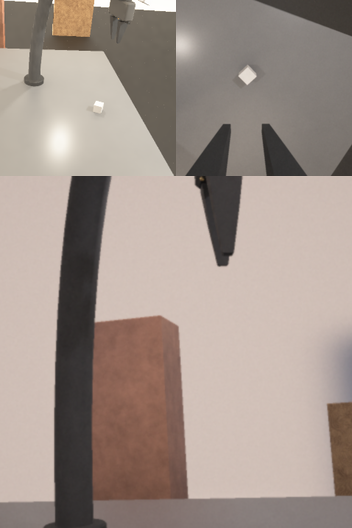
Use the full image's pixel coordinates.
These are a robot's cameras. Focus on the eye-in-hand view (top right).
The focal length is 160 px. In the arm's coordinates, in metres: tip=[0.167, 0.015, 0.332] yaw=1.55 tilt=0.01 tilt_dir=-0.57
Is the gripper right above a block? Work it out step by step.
Block: at (247, 74)
Going straight down, the gripper lands at: (247, 64)
Error right in the image ≈ 0.001 m
Error up in the image ≈ -0.019 m
Image right, in the arm's axes = (cos(yaw), sin(yaw)) = (cos(1.55), sin(1.55)) = (0.021, 1.000)
Image up, in the arm's axes = (-sin(yaw), cos(yaw)) = (-1.000, 0.021)
Move = error right × image right + error up × image up = 0.001 × (0.021, 1.000) + (-0.019) × (-1.000, 0.021) = (0.019, 0.001) m
New position = tip + move = (0.167, 0.015) + (0.019, 0.001) = (0.186, 0.016) m
Length of the move = √(0.019² + 0.001²) = 0.019 m
Lined up (within 0.02 m)? 0.019 < 0.02, so yes
